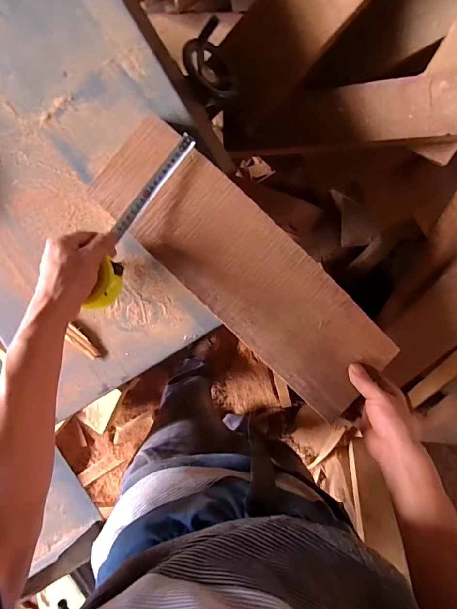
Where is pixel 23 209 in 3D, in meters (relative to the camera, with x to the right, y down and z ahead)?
(-0.291, -0.136, 0.543)

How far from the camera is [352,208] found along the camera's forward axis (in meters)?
1.154

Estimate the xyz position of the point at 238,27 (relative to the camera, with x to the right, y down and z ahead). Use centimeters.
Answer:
(1.9, -51.9, 71.5)

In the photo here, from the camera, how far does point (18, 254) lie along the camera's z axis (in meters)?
0.545

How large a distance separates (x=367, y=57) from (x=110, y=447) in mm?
1267

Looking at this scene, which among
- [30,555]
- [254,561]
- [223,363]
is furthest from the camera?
[223,363]

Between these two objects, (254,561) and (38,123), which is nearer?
(254,561)

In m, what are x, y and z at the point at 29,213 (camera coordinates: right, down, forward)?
(-0.284, -0.130, 0.544)

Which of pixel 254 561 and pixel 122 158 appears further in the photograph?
pixel 122 158

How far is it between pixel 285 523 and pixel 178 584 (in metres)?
0.106

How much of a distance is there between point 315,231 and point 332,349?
745mm

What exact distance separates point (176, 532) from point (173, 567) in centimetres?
8.8

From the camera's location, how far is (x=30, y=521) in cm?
33.4

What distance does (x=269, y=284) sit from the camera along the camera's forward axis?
1.789 feet

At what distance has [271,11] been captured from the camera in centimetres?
70.1

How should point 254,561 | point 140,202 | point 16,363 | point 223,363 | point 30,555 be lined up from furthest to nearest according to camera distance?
1. point 223,363
2. point 140,202
3. point 16,363
4. point 30,555
5. point 254,561

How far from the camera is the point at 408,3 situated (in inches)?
28.85

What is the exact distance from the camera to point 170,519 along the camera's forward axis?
1.211 ft

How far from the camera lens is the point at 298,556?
1.022ft

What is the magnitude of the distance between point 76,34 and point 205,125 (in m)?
0.230

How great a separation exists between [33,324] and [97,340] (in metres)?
0.163

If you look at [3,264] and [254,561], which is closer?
[254,561]

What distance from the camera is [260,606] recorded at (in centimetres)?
25.5
